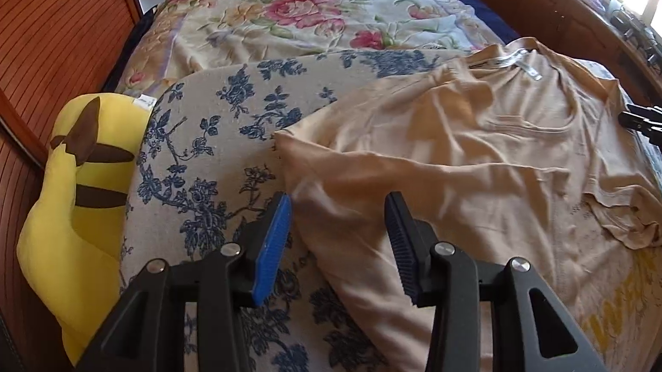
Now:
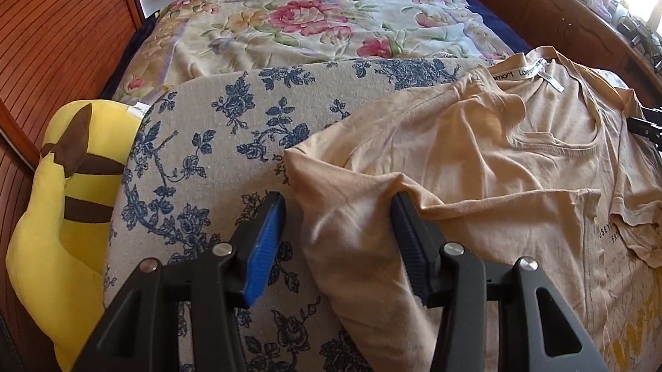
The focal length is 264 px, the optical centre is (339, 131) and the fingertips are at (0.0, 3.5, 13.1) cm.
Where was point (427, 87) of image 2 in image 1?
[405, 75]
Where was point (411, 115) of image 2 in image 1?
[388, 100]
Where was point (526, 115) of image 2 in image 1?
[498, 100]
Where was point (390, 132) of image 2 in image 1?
[371, 115]
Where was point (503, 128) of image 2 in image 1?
[473, 111]
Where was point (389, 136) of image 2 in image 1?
[369, 118]
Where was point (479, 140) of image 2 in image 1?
[451, 122]
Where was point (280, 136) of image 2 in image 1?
[276, 119]
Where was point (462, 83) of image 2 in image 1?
[437, 71]
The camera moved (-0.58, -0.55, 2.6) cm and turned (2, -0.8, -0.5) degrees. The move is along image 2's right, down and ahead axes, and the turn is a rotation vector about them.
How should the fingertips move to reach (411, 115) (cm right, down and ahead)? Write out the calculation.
Match in image 1: (388, 100)
Lens distortion: small
Without the rotation = (388, 100) rotated by (-2, 0.8, 0.5) degrees = (392, 110)
Disparity in x = 392 - 411 = -19 px
Pixels from centre = 392 - 339 = 53 px
Depth = (focal length * move right - pixels from centre * move ahead) / disparity = (264 * (-0.58) - 53 * 2.6) / (-19) = (-153.12 - 137.8) / (-19) = -290.92 / (-19) = 15.3 cm
Right of the camera = (x - centre x) * depth / focal length = (411 - 339) * 15.3 / 264 = 4.2 cm
Down from the camera = (y - centre y) * depth / focal length = (115 - 131) * 15.3 / 264 = -0.9 cm
Offset = (right, down, depth) - fingertips = (4.2, -0.9, 15.3) - (0.0, 3.5, 13.1) = (4.2, -4.4, 2.2) cm
Between the fingers? no
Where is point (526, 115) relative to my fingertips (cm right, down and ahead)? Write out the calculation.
Match in image 1: (498, 100)
Lens distortion: too large to triangulate
Estimated depth: about 16.2 cm
Right of the camera: about 14.2 cm
Down from the camera: about -1.2 cm
Offset = (right, down, depth) - fingertips = (14.2, -1.2, 16.2) - (0.0, 3.5, 13.1) = (14.2, -4.7, 3.1) cm
Between the fingers? no
